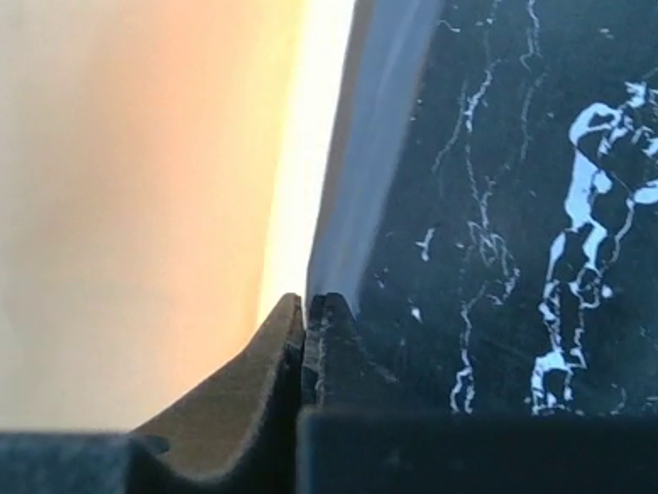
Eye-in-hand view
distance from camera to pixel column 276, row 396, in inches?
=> About 3.6 in from the camera.
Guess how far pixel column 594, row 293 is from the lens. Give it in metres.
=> About 0.294 m from the camera.
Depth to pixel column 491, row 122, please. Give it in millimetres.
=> Roughly 323 mm.
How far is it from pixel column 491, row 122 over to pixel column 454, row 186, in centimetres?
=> The distance is about 3.5 cm.
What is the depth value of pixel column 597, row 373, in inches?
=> It's 11.6 in away.
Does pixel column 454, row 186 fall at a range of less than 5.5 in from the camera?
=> no
